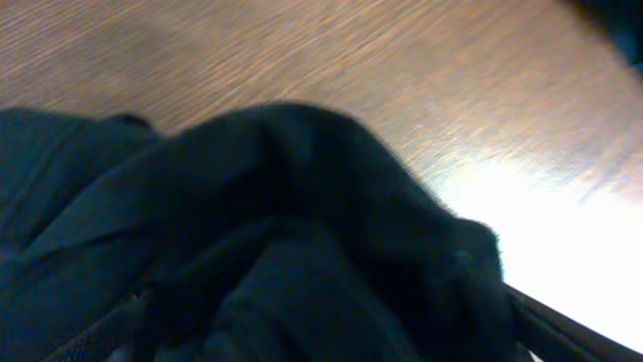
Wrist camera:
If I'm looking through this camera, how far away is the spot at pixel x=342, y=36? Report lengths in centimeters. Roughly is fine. Estimated at 20 cm.
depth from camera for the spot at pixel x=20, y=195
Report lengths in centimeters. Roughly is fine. Roughly 15 cm from the viewpoint.
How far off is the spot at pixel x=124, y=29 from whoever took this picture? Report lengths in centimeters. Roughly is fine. That's 18 cm.
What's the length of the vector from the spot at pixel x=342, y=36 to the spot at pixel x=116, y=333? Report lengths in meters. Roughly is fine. My estimate is 0.19 m.
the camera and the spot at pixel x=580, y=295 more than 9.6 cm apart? Yes
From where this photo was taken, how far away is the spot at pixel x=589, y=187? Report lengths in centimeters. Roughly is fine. Somewhere near 22 cm.
